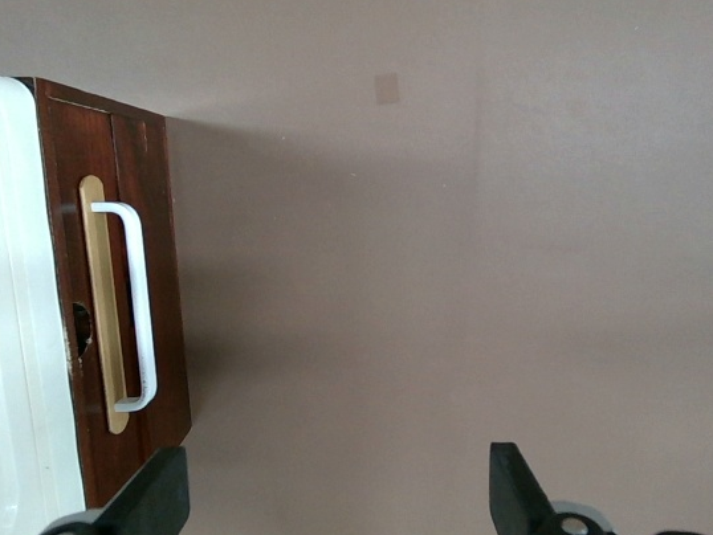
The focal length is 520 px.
Q: In three-dimensional space, how far apart are the point at x=134, y=15 and the point at x=415, y=17? Tell me briefly.
A: The actual distance between the point at x=134, y=15 and the point at x=415, y=17 is close to 28.5cm.
Q: In three-dimensional space, how far apart are the point at x=480, y=445 and the point at x=412, y=469? Tell me briefly.
A: The actual distance between the point at x=480, y=445 and the point at x=412, y=469 is close to 8.4cm.
Q: In three-dimensional space, how far apart are the point at x=477, y=175 and the point at x=88, y=344? Tell me briefly.
A: The actual distance between the point at x=477, y=175 and the point at x=88, y=344 is close to 39.5cm.
